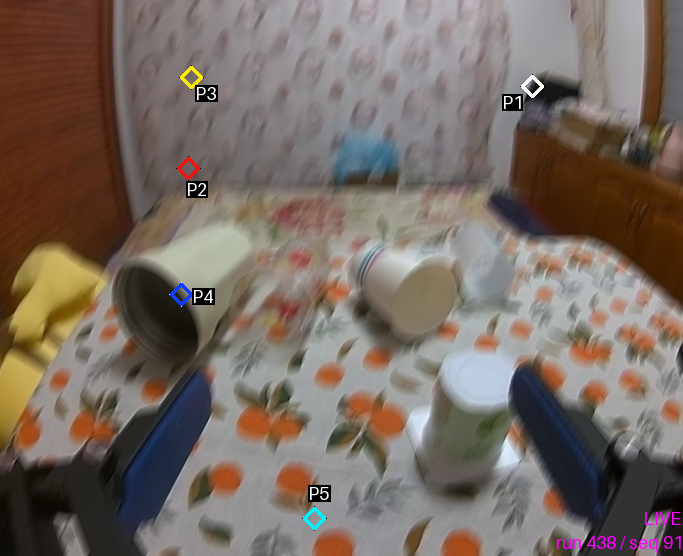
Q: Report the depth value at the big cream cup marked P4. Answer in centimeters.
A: 24.7cm
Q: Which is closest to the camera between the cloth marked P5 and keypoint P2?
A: the cloth marked P5
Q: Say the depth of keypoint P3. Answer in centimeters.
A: 182.1cm
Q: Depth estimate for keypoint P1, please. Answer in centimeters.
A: 193.1cm
